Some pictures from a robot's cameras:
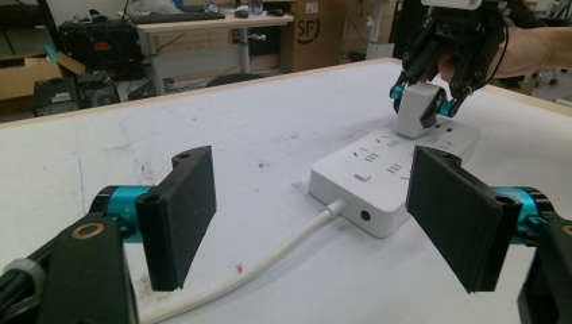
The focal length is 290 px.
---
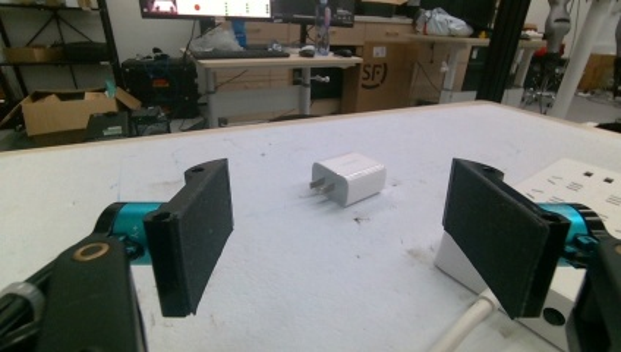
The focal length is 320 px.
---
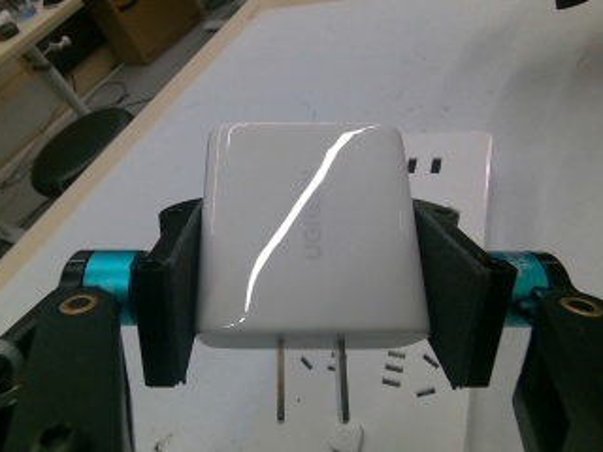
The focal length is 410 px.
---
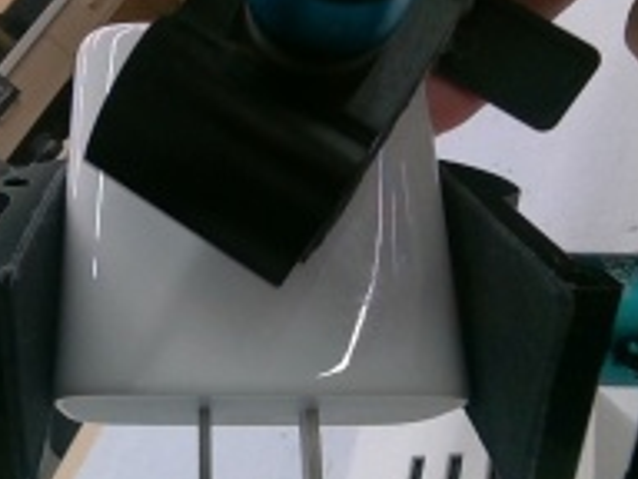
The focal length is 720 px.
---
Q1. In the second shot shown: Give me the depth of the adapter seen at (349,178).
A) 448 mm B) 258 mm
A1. B)

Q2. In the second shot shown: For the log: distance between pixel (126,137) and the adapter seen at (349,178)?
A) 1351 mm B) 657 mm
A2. A)

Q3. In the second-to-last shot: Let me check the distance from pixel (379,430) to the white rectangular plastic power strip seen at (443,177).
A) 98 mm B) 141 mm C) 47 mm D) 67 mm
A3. B)

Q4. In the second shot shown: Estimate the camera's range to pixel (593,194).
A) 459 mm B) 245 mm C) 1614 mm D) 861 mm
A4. B)

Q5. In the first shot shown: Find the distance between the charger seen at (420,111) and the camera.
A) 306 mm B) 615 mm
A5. A)

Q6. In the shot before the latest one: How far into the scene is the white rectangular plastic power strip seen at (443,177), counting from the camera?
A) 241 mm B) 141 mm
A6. A)

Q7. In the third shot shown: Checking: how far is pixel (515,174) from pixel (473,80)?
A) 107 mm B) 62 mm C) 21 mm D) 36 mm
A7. A)

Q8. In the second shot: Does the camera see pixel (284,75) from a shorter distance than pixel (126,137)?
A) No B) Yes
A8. A)

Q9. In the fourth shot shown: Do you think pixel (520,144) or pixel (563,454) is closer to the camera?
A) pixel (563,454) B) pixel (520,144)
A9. A)

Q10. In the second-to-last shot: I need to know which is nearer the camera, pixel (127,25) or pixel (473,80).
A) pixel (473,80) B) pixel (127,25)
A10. A)

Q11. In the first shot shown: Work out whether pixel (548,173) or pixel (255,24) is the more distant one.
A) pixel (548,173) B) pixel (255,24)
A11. B)

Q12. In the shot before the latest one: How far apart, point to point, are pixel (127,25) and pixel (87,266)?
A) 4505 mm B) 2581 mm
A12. B)

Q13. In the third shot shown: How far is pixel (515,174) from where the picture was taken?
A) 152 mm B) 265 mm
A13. B)

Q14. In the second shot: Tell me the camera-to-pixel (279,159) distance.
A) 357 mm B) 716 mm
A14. A)

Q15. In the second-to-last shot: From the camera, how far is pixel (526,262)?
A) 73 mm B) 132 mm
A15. A)

